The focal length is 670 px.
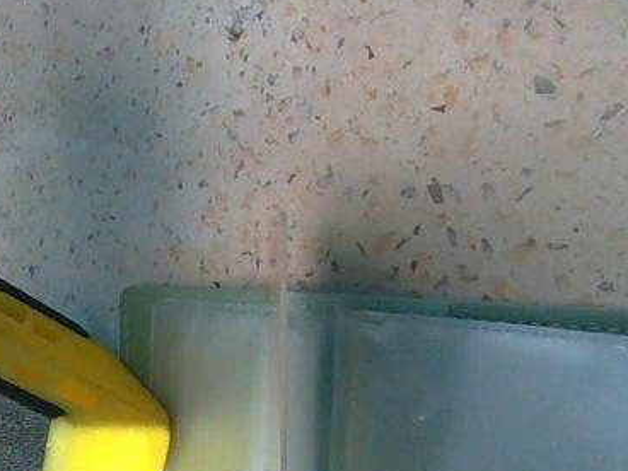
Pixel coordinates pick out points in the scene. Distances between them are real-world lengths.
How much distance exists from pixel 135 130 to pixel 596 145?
5.02 inches

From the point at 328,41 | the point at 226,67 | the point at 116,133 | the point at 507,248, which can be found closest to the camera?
the point at 507,248

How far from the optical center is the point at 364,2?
0.144 m

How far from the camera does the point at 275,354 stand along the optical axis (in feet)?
0.497

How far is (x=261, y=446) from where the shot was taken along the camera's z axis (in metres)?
0.152

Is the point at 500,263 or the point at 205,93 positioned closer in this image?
the point at 500,263

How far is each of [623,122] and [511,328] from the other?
3.9 cm

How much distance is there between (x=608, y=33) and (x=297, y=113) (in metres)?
0.066

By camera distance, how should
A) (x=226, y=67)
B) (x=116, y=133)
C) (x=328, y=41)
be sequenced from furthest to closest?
(x=116, y=133), (x=226, y=67), (x=328, y=41)

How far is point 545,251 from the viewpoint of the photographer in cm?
11.6

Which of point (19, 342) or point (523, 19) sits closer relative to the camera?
point (523, 19)

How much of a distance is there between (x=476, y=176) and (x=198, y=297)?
0.079m

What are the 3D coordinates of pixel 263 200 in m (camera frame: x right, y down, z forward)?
(-0.012, -0.008, 0.159)

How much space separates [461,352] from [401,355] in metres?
0.013

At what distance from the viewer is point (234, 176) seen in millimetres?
166

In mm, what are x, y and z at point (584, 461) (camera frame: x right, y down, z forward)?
(44, 37, 109)

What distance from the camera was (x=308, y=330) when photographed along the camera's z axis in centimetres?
14.7

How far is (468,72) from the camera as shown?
12.8cm

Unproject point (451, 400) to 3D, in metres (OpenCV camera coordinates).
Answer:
(0.026, 0.031, 0.125)

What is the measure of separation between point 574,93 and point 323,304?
64 mm

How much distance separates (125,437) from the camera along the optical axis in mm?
147

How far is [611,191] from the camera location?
11.0 centimetres

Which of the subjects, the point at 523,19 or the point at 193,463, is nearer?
the point at 523,19
